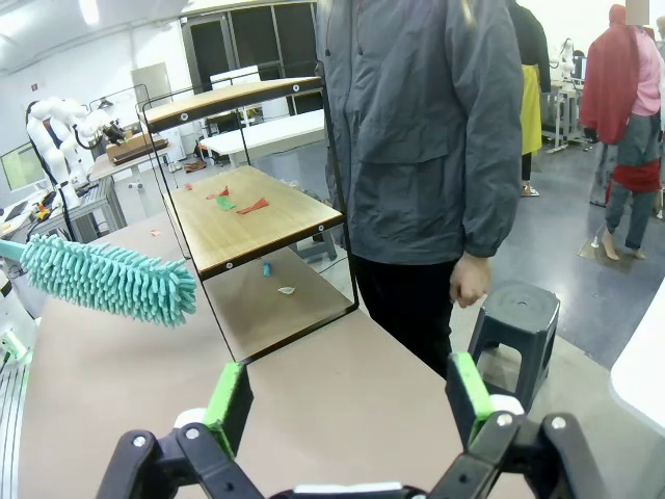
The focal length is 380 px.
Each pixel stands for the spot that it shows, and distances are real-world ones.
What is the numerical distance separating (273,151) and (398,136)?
1384 millimetres

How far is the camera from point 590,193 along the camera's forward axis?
229.6 centimetres

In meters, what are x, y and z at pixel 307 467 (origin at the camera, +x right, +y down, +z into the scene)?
(-0.027, 0.223, 0.358)

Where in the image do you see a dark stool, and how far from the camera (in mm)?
[516, 310], 1098 mm

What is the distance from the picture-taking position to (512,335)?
3.489ft

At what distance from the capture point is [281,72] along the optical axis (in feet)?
20.886

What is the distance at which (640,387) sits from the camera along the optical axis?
0.335 meters

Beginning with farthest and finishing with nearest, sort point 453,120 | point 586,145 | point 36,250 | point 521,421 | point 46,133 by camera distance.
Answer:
1. point 586,145
2. point 46,133
3. point 453,120
4. point 36,250
5. point 521,421

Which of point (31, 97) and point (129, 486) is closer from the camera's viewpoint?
point (129, 486)

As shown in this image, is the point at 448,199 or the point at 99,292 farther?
the point at 448,199

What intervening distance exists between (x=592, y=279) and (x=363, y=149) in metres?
1.679

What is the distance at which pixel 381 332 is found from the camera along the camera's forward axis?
1.722 feet

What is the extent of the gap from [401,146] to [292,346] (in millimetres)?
363

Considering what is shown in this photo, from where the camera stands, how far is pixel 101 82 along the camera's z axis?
462.1 cm

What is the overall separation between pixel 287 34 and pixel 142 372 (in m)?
7.127

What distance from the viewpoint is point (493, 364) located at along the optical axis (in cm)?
133.5

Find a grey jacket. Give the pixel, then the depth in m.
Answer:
[426,136], 0.576 m

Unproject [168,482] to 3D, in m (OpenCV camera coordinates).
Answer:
(-0.049, 0.067, 0.090)

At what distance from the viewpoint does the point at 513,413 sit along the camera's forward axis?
97 millimetres
